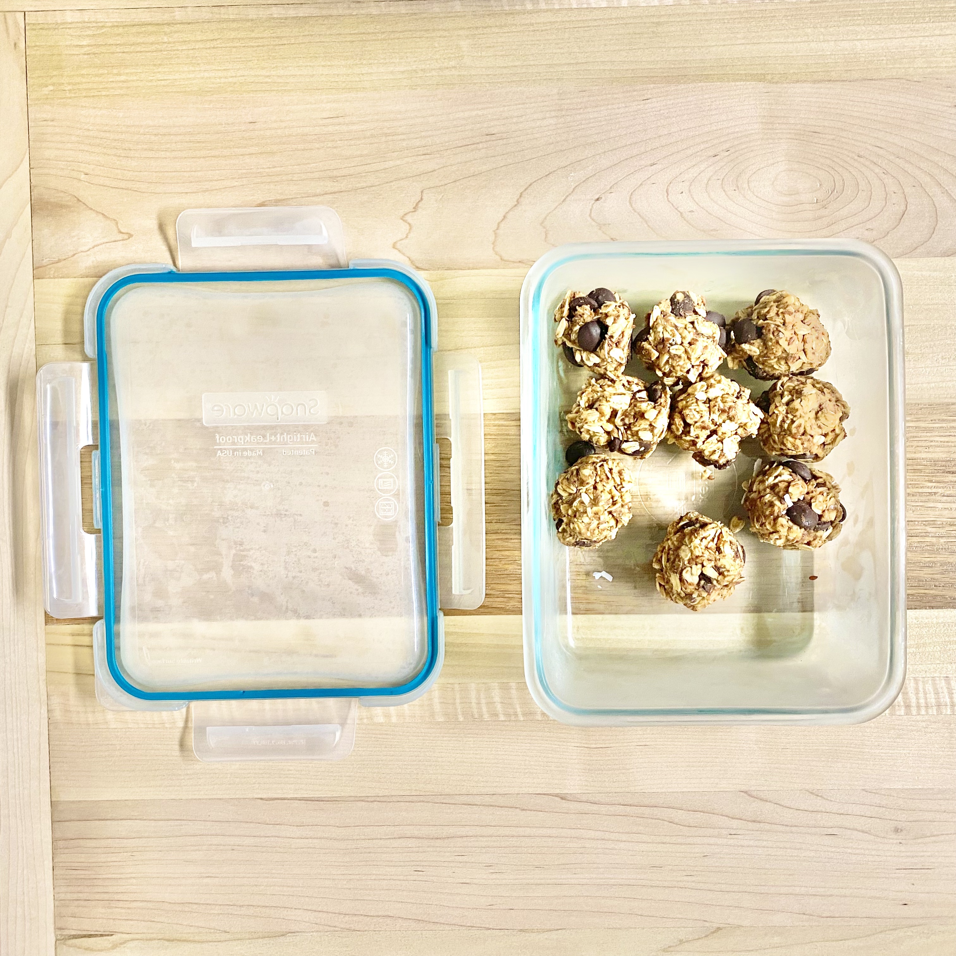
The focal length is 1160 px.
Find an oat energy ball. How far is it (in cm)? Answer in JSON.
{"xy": [793, 506], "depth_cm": 52.6}
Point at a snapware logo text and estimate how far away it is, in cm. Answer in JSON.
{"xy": [265, 408], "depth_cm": 55.7}
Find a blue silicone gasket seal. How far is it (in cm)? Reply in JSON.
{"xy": [425, 504], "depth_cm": 55.4}
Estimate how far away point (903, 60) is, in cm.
55.2
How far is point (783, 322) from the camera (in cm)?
52.2
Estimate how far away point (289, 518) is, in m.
0.560
